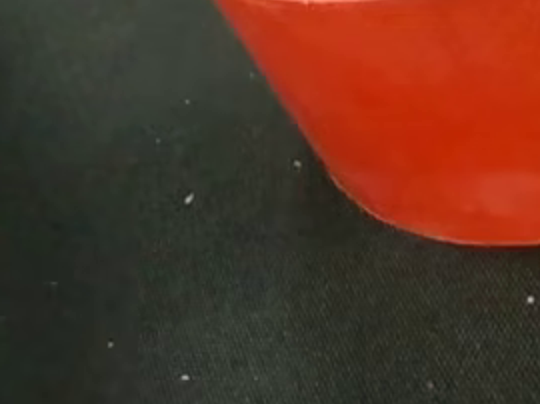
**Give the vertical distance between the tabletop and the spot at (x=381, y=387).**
around 0.000 m

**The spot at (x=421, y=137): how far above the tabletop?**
around 0.024 m

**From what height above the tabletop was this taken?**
around 0.133 m

